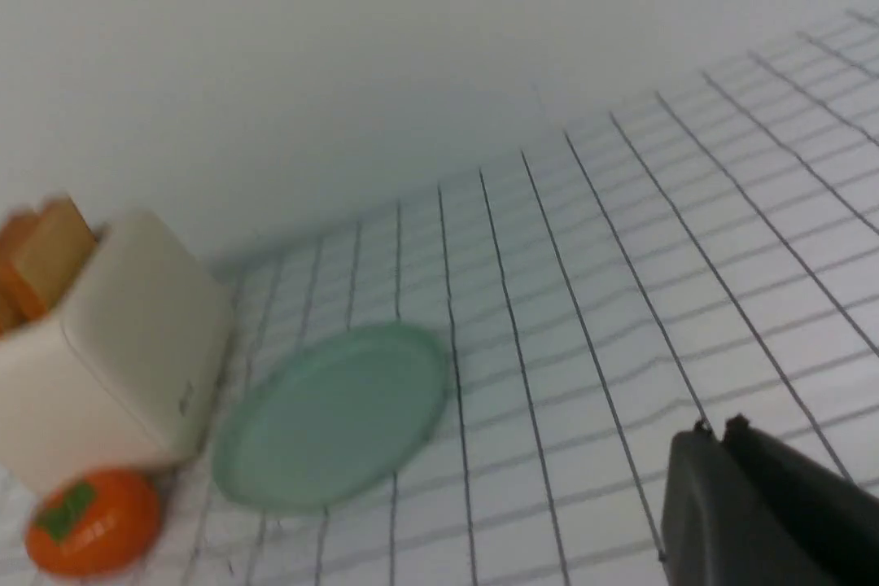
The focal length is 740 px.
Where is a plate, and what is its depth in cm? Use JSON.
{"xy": [330, 416], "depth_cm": 55.2}
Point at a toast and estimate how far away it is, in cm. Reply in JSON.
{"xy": [19, 260], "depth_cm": 49.6}
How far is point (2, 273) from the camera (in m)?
0.49
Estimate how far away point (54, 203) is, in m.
0.56
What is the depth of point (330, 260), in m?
0.76
